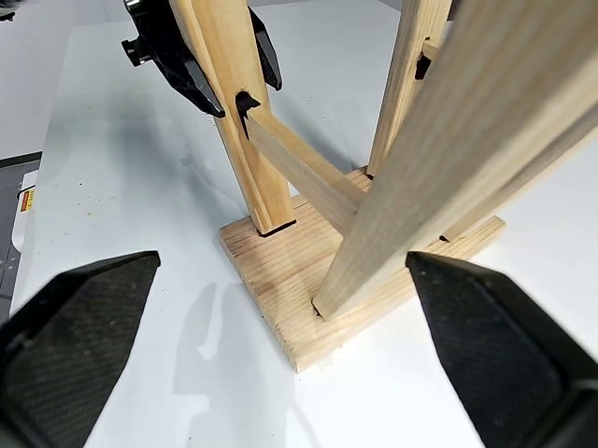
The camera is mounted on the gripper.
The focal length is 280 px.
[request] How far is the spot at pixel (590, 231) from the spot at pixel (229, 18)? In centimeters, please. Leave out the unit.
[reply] 34.7
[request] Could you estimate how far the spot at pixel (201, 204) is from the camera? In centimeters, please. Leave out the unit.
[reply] 29.3
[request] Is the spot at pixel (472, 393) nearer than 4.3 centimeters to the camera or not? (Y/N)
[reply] N
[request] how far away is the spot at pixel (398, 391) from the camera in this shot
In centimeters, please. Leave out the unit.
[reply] 18.9
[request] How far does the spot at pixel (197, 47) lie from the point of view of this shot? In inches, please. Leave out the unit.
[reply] 5.9
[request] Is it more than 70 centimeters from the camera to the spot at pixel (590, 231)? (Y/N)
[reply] N
